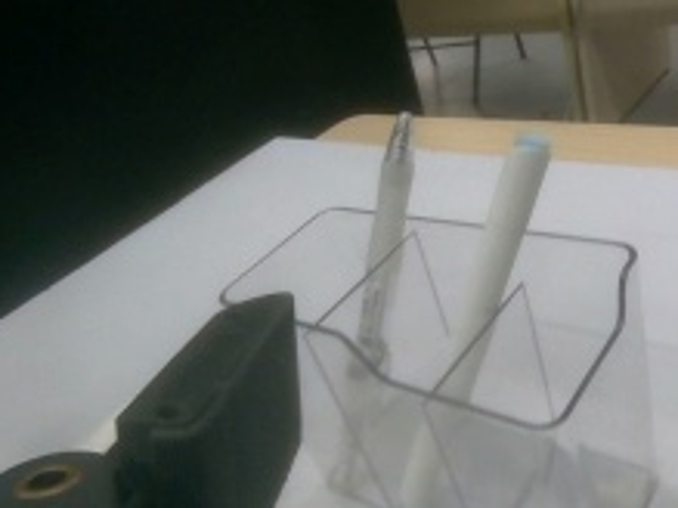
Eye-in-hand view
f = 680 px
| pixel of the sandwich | Not found |
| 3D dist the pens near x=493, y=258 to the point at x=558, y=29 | 174.7cm |
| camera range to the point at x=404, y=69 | 168.5cm |
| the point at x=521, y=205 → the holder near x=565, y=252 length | 2.1cm |
